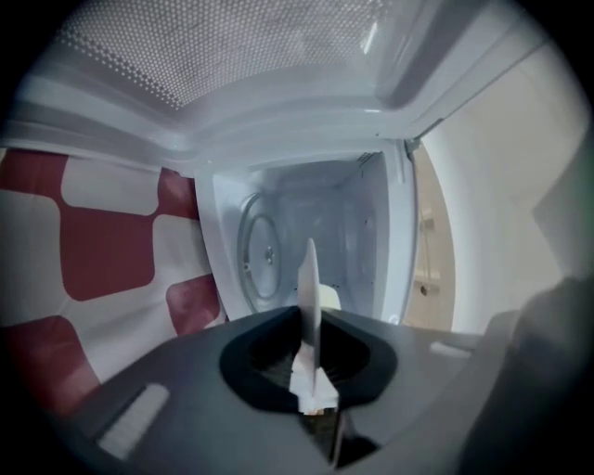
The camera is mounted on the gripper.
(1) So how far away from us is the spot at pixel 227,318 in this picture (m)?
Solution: Roughly 0.197 metres from the viewpoint.
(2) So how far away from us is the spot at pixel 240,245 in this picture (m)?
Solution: Roughly 0.190 metres from the viewpoint.
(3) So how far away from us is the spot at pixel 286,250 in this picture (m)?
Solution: Roughly 0.406 metres from the viewpoint.
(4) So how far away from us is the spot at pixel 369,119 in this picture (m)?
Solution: Roughly 0.078 metres from the viewpoint.
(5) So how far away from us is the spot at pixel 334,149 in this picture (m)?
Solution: Roughly 0.117 metres from the viewpoint.
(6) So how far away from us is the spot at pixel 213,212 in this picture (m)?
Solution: Roughly 0.150 metres from the viewpoint.
